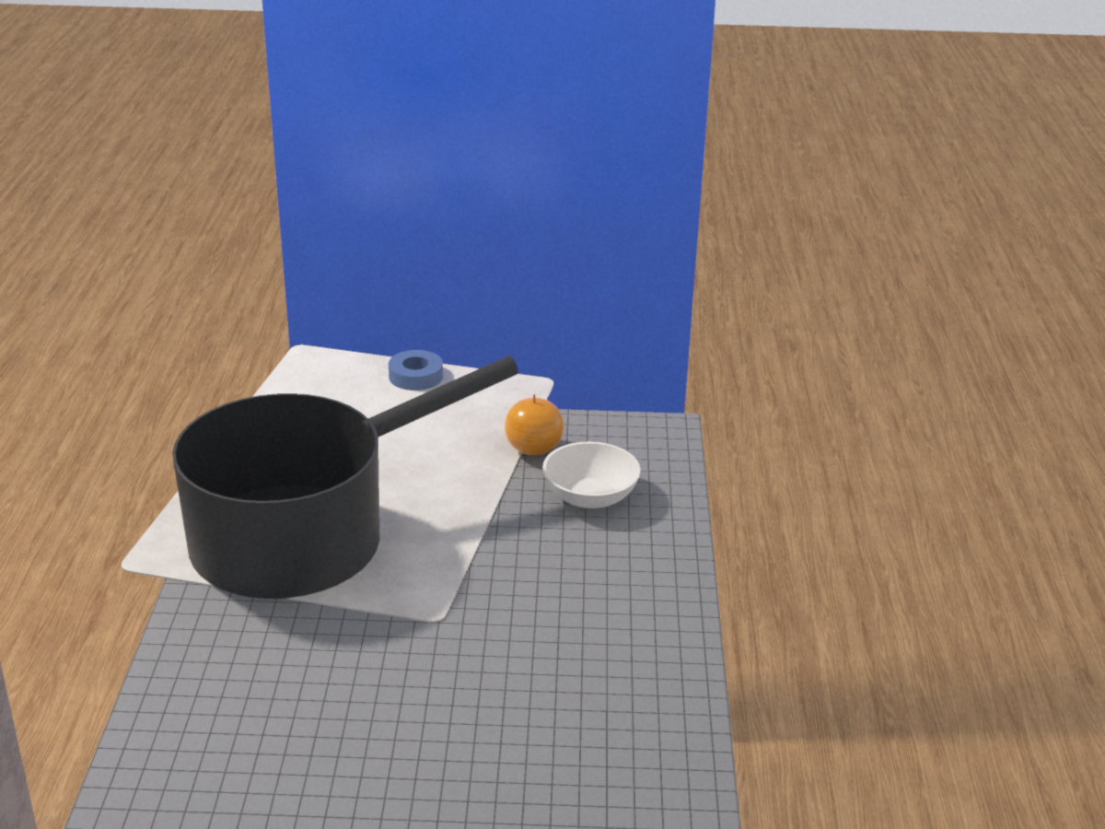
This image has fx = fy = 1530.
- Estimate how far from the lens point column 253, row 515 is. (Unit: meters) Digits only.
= 1.43
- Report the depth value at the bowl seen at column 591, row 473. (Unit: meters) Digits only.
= 1.67
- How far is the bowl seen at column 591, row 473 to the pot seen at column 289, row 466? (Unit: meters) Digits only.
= 0.33
